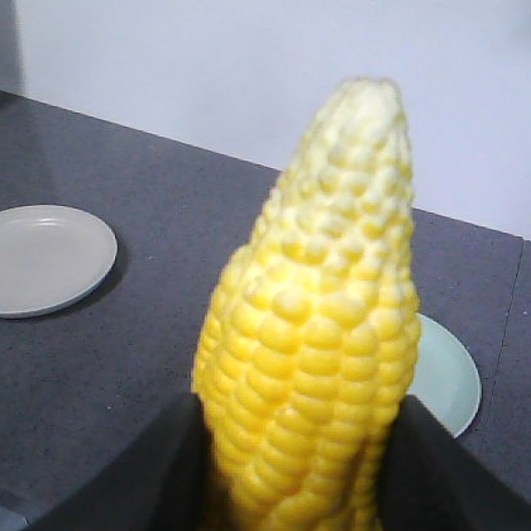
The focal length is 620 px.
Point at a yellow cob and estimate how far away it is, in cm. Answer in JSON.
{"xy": [306, 354], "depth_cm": 9.9}
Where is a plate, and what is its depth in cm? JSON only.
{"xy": [23, 262], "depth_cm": 75.9}
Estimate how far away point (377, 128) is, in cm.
9.9
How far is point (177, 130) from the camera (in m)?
0.995
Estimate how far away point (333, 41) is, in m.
0.814
